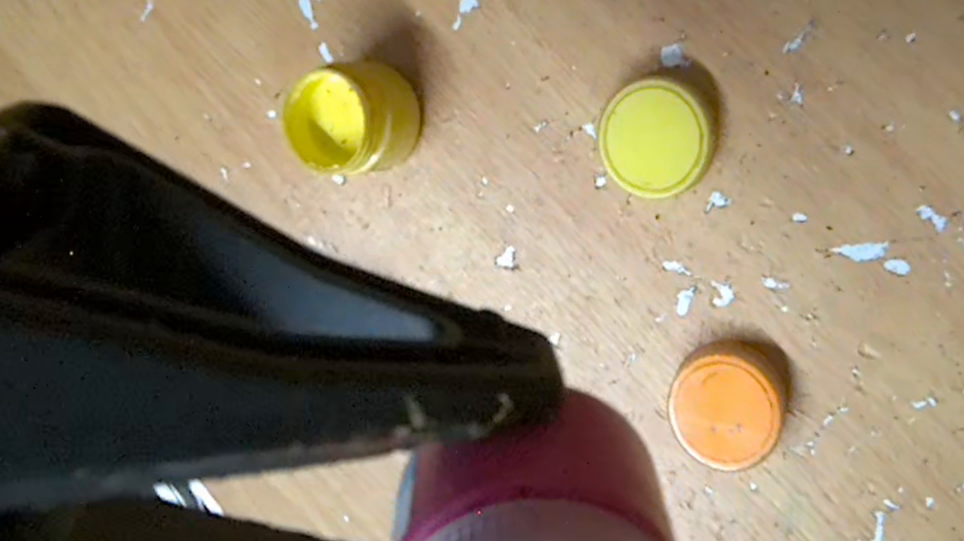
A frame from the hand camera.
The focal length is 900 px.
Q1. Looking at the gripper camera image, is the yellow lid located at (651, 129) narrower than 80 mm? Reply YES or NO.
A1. YES

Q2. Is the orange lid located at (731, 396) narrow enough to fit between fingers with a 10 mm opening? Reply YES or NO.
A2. NO

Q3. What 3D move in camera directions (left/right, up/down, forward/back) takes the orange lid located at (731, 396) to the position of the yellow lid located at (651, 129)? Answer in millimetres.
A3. left: 23, then up: 71, then back: 2

